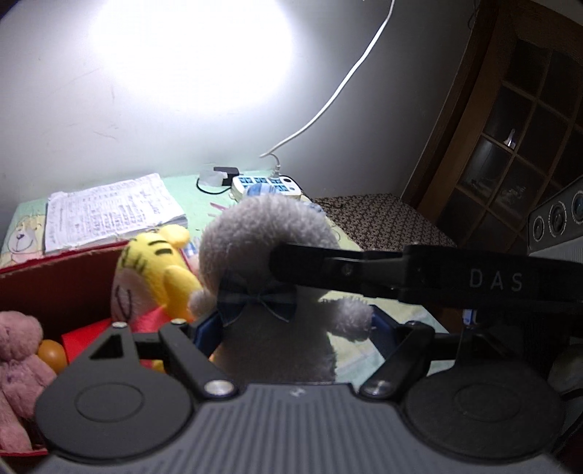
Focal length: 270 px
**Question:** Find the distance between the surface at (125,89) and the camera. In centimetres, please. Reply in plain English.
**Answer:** Close to 41.6 centimetres.

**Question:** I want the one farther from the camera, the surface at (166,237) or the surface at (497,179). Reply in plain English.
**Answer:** The surface at (497,179).

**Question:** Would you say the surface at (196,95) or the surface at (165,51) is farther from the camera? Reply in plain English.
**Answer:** The surface at (196,95), by depth.

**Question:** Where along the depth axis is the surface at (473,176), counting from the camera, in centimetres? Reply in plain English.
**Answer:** That's 123.1 centimetres.

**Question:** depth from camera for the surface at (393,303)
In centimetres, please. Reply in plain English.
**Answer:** It's about 49.5 centimetres away.

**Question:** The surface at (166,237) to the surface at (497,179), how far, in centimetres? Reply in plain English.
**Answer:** Approximately 151.1 centimetres.

